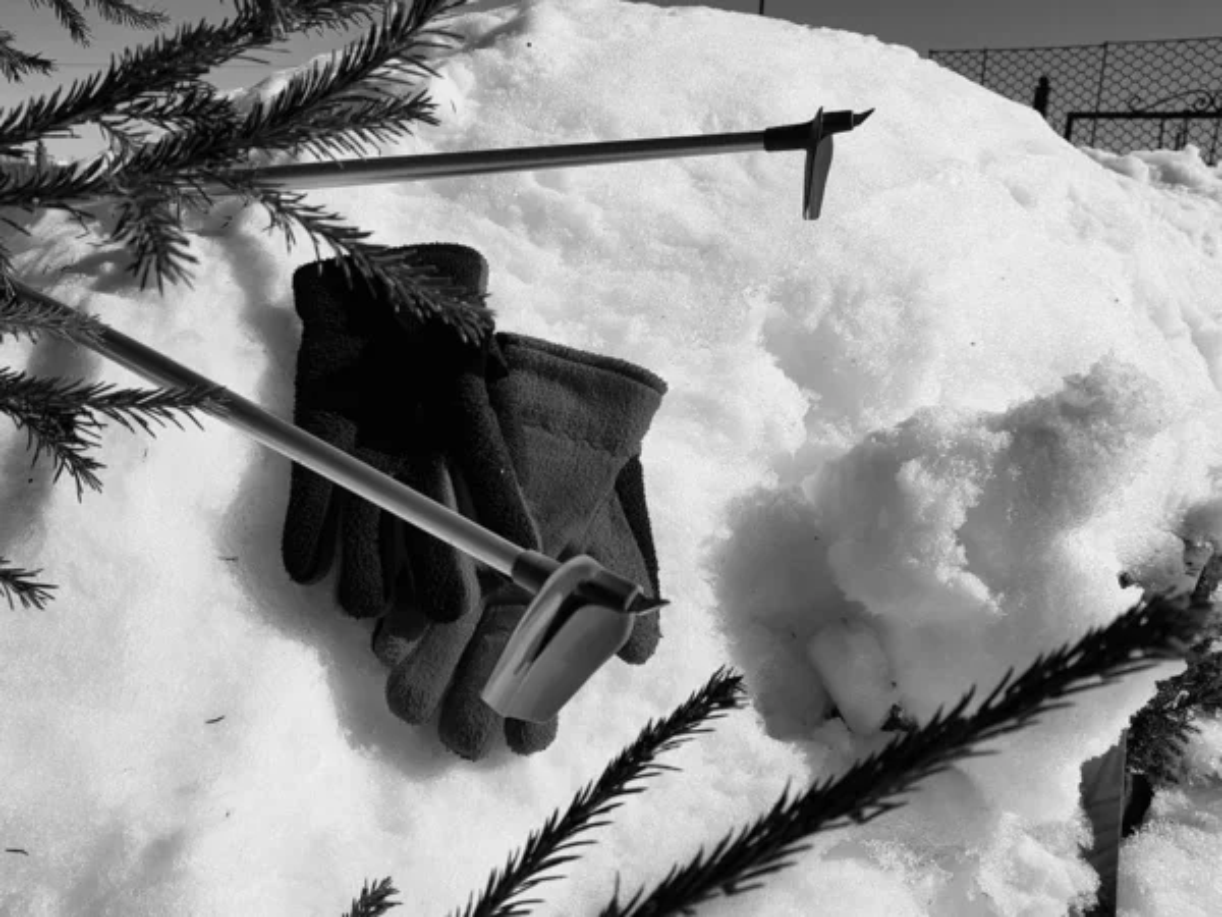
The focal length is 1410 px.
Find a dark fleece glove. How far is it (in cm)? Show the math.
Pixel: (567, 514)
Endpoints: (449, 746), (616, 359)
Size in pixels = √((616 − 449)² + (746 − 359)²) = 421 px
Real size ≈ 25.0 cm
Depth = focal length × real size ÷ size in pixels = 1410 × 25.0 ÷ 421 = 83.7 cm
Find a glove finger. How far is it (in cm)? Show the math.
Pixel: (646, 557)
Endpoints: (634, 455), (646, 659)
Size in pixels = √((646 − 634)² + (659 − 455)²) = 204 px
Real size ≈ 12.4 cm
Depth = focal length × real size ÷ size in pixels = 1410 × 12.4 ÷ 204 = 85.7 cm
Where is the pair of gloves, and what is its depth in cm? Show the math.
Pixel: (473, 465)
Endpoints: (404, 249), (526, 750)
Size in pixels = √((526 − 404)² + (750 − 249)²) = 516 px
Real size ≈ 29.9 cm
Depth = focal length × real size ÷ size in pixels = 1410 × 29.9 ÷ 516 = 81.7 cm
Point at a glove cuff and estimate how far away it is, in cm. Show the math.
Pixel: (579, 394)
Endpoints: (500, 349), (652, 420)
Size in pixels = √((652 − 500)² + (420 − 349)²) = 168 px
Real size ≈ 10.2 cm
Depth = focal length × real size ÷ size in pixels = 1410 × 10.2 ÷ 168 = 85.6 cm
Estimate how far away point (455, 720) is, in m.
0.775
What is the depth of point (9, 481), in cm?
78.7
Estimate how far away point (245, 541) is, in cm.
80.0
